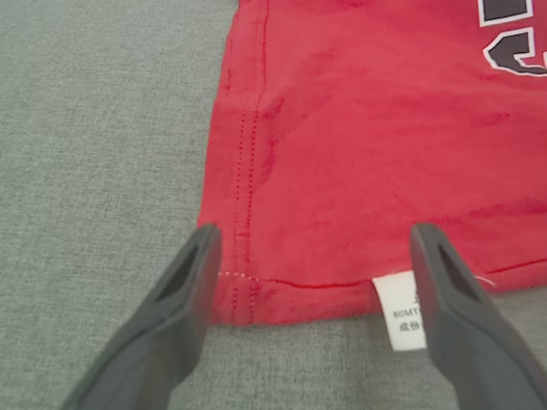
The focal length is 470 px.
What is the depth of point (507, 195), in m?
0.183
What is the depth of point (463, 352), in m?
0.079
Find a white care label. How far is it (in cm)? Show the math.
Location: (402, 310)
Edge pixels: (392, 274), (409, 350)
Apparent size = sqrt((409 - 392)^2 + (350 - 274)^2) = 78 px
Physical size: about 2.5 cm
Depth = focal length * physical size / apparent size = 470 * 2.5 / 78 = 15.1 cm
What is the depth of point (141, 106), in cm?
21.3
